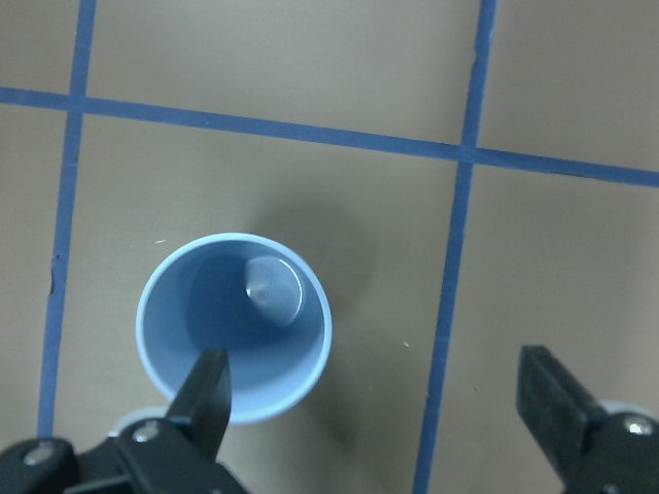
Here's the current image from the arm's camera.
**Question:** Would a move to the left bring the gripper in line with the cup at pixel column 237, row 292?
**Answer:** yes

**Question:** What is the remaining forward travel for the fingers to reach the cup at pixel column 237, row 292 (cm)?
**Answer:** 13.1 centimeters

